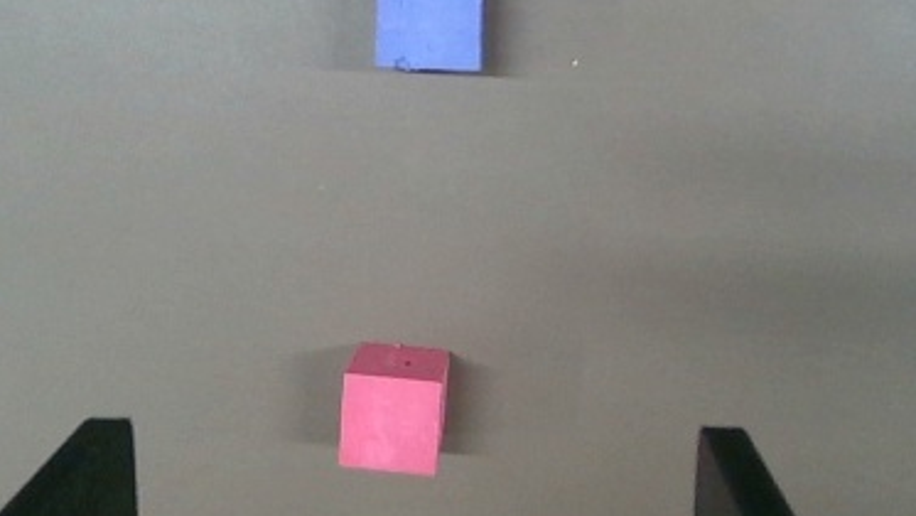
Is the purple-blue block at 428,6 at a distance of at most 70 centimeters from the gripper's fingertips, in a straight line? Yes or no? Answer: Yes
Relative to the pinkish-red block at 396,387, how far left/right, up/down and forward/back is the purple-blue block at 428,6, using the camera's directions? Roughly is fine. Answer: Right by 2 centimeters / up by 23 centimeters / back by 2 centimeters
